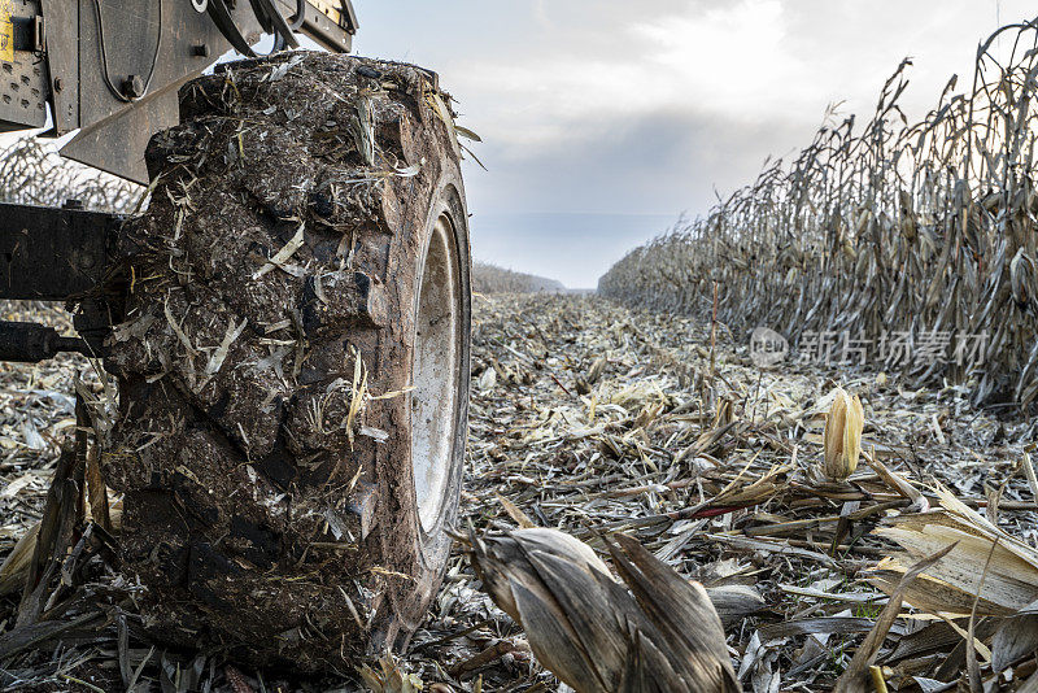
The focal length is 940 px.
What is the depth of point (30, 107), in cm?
147.8
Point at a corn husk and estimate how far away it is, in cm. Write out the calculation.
Location: (842, 436)
Opposite edges: (837, 480), (847, 395)
Apparent size = sqrt((847 - 837)**2 + (480 - 395)**2) = 86 px
Real size ~ 18.6 cm
Distance from the camera = focal length * real size / apparent size = 940 * 18.6 / 86 = 203.3 cm
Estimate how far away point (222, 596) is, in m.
1.343
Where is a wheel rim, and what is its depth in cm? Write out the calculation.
Location: (435, 375)
Opposite edges: (430, 531), (443, 214)
Apparent size = sqrt((443 - 430)**2 + (531 - 214)**2) = 317 px
Real size ~ 65.3 cm
Distance from the camera = focal length * real size / apparent size = 940 * 65.3 / 317 = 193.6 cm
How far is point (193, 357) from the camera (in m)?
1.327
